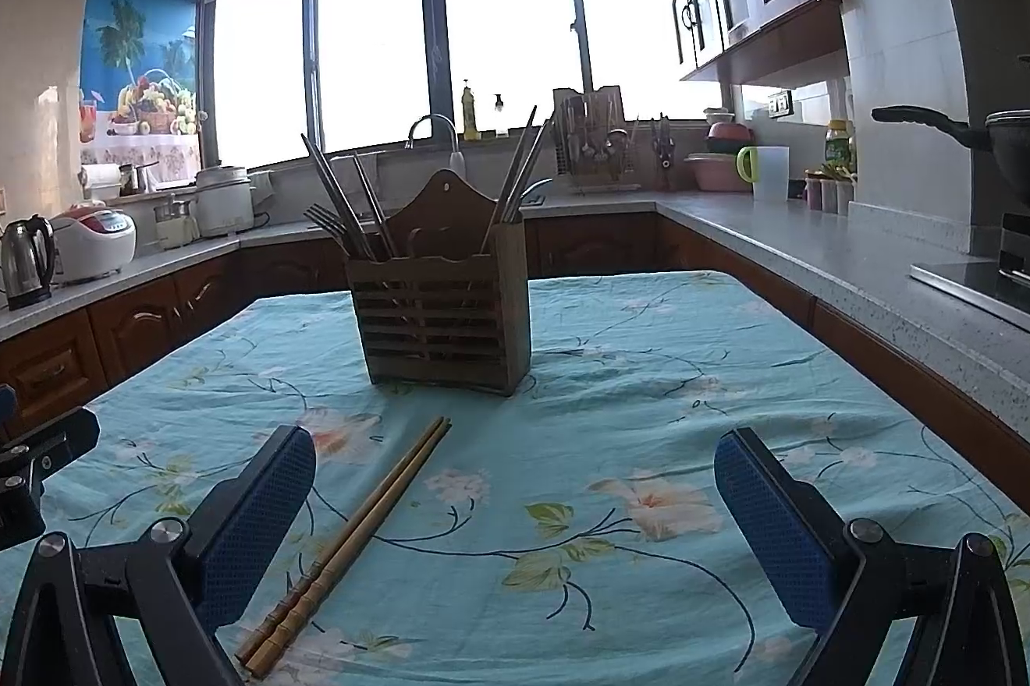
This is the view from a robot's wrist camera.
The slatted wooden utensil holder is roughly sixteen centimetres across.
